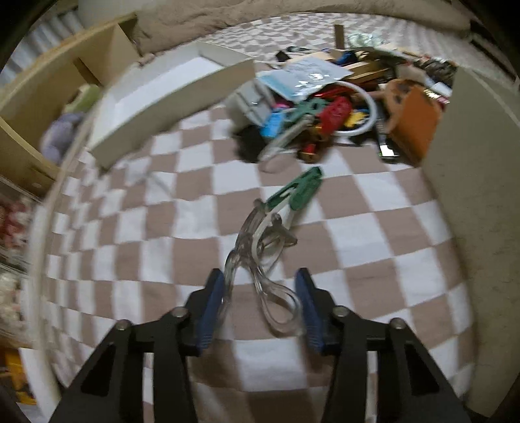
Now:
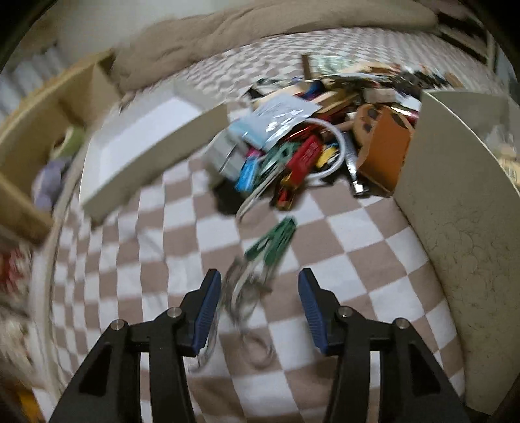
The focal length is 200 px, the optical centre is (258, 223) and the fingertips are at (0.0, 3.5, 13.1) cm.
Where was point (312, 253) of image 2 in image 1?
[338, 207]
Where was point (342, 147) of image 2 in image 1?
[372, 111]
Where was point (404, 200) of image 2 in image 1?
[433, 173]
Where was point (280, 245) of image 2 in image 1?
[304, 193]
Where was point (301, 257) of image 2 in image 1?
[327, 210]
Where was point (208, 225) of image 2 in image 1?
[226, 170]
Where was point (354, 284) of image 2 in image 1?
[378, 246]
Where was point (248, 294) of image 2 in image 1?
[270, 243]
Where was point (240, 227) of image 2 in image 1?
[262, 175]
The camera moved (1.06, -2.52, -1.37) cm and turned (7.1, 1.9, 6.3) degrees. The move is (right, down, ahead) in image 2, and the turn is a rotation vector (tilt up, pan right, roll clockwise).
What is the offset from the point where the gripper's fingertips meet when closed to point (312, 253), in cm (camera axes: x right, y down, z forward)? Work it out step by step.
Same point in image 1: (338, 207)
Lens distortion: too large to triangulate
Depth ~ 16.0 cm
Right of the camera ~ 4.5 cm
Down from the camera ~ 2.5 cm
From the fingertips = (right, down, depth) - fingertips = (4.5, 2.5, 16.0) - (0.0, 3.5, 13.1) = (4.5, -1.0, 2.9) cm
Would closing now pinch that exact spot? no
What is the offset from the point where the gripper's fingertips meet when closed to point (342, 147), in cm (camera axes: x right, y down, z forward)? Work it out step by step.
Same point in image 1: (372, 111)
Lens distortion: too large to triangulate
Depth ~ 18.7 cm
Right of the camera ~ 8.8 cm
Down from the camera ~ -8.0 cm
From the fingertips = (right, down, depth) - fingertips = (8.8, -8.0, 18.7) - (0.0, 3.5, 13.1) = (8.8, -11.5, 5.6) cm
Would closing now pinch that exact spot? no
